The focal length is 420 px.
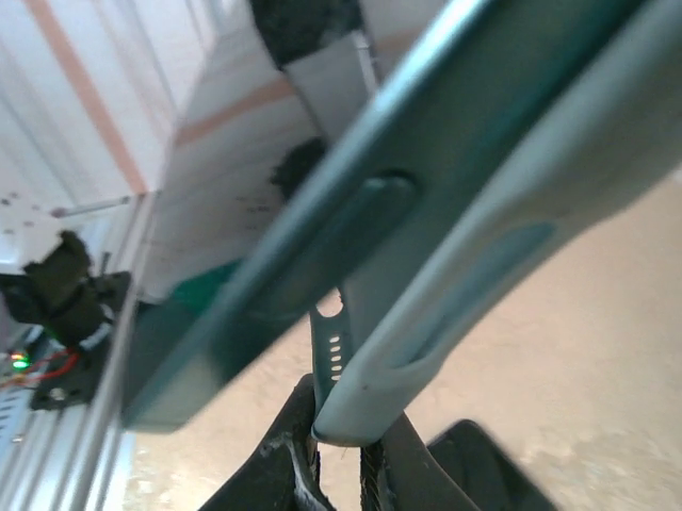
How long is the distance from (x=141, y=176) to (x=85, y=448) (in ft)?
1.560

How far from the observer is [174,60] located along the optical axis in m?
0.622

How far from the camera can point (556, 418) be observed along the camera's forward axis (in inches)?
14.26

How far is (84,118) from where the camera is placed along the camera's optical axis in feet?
2.164

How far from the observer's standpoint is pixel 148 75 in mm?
630

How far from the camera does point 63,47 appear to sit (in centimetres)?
59.1

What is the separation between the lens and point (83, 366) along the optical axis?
0.474 metres

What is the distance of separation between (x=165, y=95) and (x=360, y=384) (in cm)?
69.7

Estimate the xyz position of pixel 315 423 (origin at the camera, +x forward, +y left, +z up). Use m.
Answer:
(0.079, 0.004, -0.032)

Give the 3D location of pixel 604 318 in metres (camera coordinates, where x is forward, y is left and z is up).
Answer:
(0.427, -0.273, -0.068)

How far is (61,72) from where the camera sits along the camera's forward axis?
611mm

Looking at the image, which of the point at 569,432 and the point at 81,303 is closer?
the point at 569,432

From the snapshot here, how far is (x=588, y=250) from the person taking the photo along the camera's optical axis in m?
0.497

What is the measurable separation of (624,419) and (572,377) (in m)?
0.050

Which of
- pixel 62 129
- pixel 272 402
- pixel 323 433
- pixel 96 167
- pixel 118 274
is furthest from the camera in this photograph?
pixel 96 167

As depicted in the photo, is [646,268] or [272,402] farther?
[646,268]

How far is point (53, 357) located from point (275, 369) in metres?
0.271

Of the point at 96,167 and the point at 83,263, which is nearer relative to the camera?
the point at 83,263

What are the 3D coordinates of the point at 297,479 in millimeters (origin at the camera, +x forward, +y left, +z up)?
(66, 6, -36)

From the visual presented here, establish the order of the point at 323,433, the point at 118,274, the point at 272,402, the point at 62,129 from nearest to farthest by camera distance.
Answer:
the point at 323,433 → the point at 272,402 → the point at 118,274 → the point at 62,129

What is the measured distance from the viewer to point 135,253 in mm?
630

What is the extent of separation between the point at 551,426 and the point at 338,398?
0.360 m

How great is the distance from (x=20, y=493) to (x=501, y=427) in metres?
0.444
